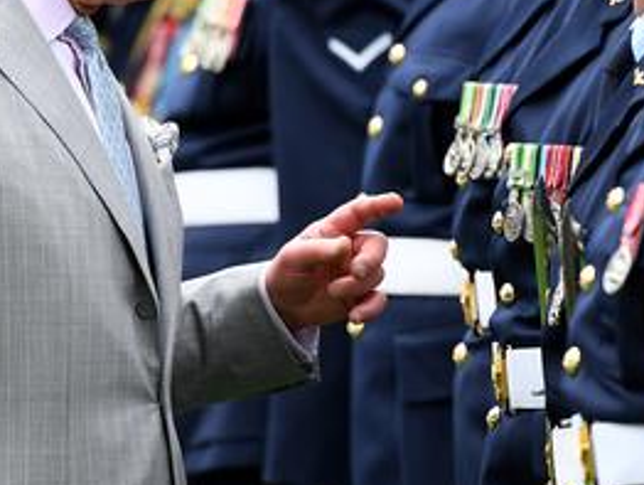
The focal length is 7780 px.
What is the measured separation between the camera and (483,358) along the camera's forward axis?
1289 centimetres

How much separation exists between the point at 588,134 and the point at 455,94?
1512mm

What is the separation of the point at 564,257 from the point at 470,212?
1.41 meters

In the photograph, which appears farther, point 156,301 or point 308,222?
point 308,222

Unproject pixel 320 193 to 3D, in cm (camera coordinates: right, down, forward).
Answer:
(0, -9, 1478)

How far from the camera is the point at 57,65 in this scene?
11045mm

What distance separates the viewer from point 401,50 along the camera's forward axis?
13.9 meters

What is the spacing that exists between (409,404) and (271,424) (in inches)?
35.2

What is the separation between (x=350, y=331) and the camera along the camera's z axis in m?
14.3

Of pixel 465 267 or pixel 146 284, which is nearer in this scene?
pixel 146 284

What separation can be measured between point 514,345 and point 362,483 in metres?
1.78

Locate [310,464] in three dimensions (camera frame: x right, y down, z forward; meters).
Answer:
(-0.02, 0.42, 14.68)

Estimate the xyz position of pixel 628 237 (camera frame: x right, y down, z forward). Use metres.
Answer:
(0.42, -0.01, 10.66)

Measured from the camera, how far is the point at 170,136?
479 inches

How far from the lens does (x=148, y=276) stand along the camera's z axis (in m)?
11.0

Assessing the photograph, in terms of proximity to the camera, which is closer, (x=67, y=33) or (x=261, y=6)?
(x=67, y=33)

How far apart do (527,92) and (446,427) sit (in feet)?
4.80

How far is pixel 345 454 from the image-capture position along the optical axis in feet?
48.1

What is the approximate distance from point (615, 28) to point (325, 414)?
2.53 metres

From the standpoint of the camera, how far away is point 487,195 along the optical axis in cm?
1282

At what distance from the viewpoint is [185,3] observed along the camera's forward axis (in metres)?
17.0
